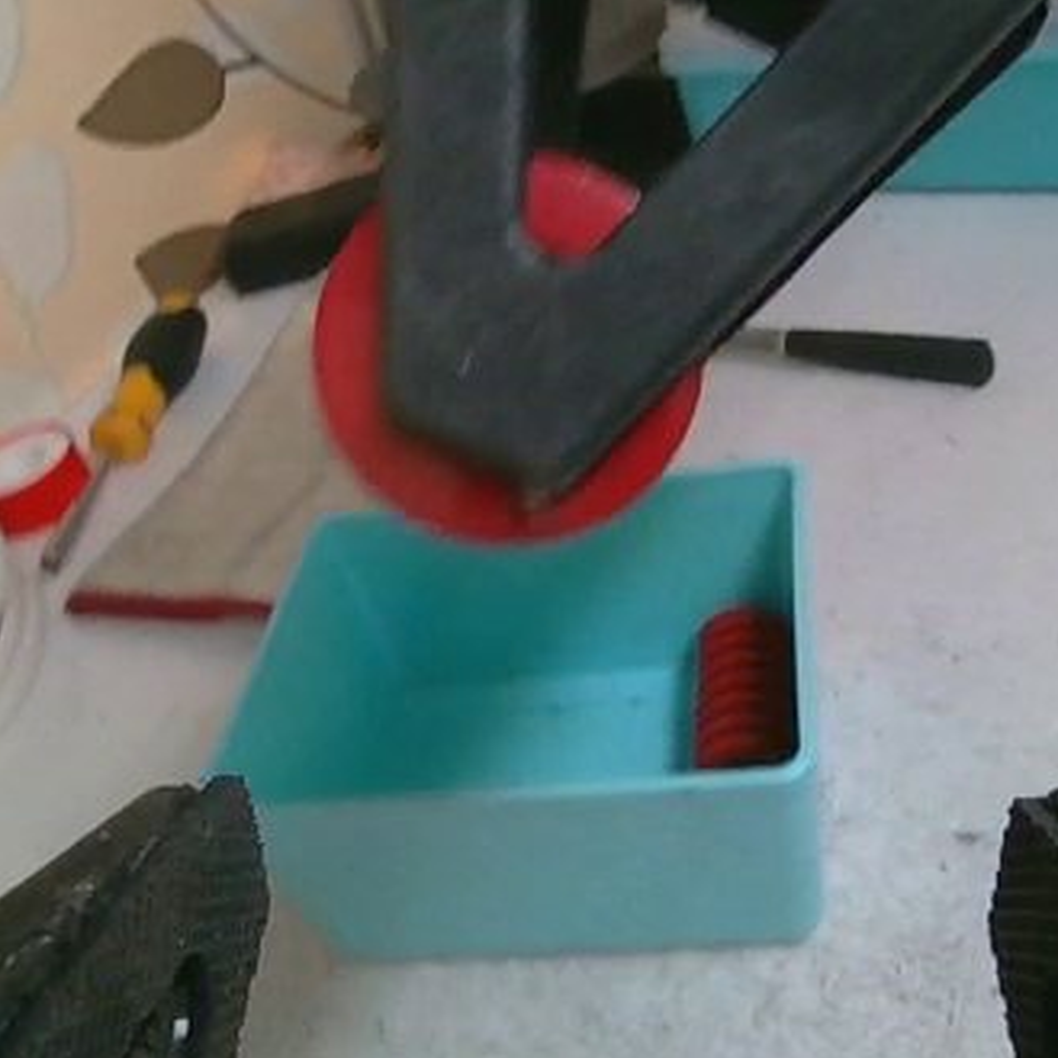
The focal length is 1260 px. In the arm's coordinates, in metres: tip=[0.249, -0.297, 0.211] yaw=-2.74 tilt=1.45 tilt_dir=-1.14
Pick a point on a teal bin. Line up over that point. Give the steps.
Teal bin: at (458, 744)
Spot straight below the gripper: (640, 864)
Error right in the picture ~ -0.104 m
Error up in the picture ~ 0.206 m
Picture right, in the arm's axes = (cos(yaw), sin(yaw)) = (cos(-2.74), sin(-2.74)) = (-0.920, -0.391)
Picture up, in the arm's axes = (-sin(yaw), cos(yaw)) = (0.391, -0.920)
Move = error right * picture right + error up * picture up = -0.104 * (-0.920, -0.391) + 0.206 * (0.391, -0.920) = (0.176, -0.149) m
Target = tip + move = (0.249, -0.297) + (0.176, -0.149) = (0.425, -0.446) m
Length of the move = sqrt(0.176**2 + (-0.149)**2) = 0.231 m
Lined up already (within 0.02 m)? 0.231 >= 0.02, so no
